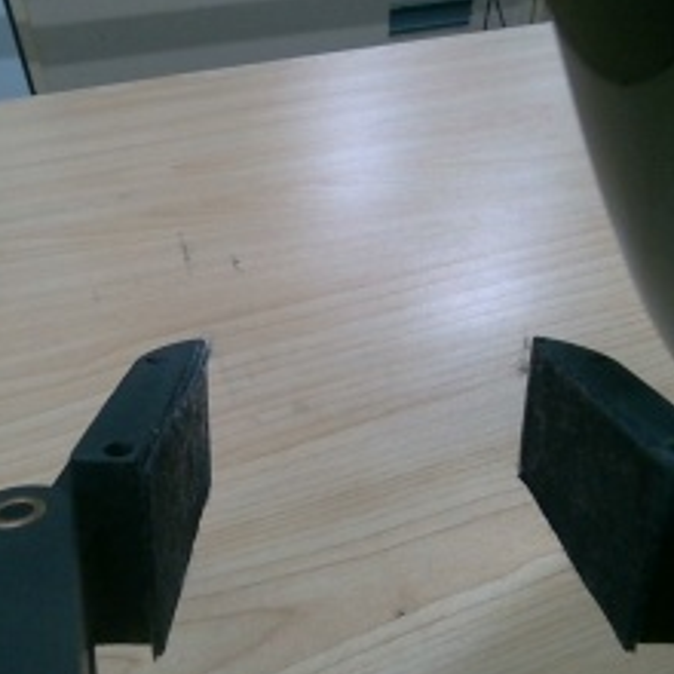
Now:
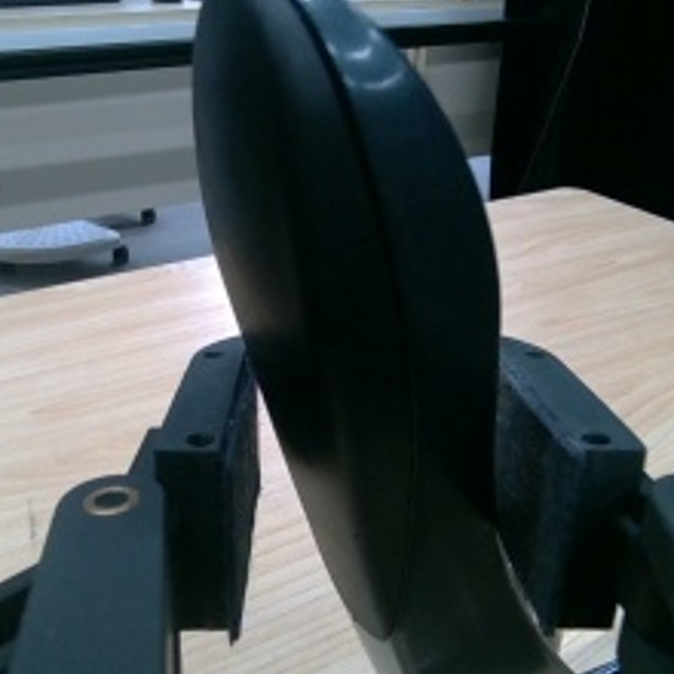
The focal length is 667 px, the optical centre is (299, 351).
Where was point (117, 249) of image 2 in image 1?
hidden
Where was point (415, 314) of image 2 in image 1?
moved
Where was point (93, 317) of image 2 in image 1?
[225, 97]
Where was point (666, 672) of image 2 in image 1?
on the gripper
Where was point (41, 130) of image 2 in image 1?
out of view
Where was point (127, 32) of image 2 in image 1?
out of view
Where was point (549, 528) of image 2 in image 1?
on the gripper
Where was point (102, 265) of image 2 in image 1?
hidden
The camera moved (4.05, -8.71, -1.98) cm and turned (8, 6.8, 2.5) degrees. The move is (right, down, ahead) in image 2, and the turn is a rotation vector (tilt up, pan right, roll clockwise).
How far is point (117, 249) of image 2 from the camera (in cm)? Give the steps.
Match in image 1: hidden, so can't triangulate
Estimated depth ≈ 204.1 cm
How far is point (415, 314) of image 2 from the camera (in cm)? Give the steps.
Match in image 1: it moved, so can't triangulate
Estimated depth ≈ 7.0 cm
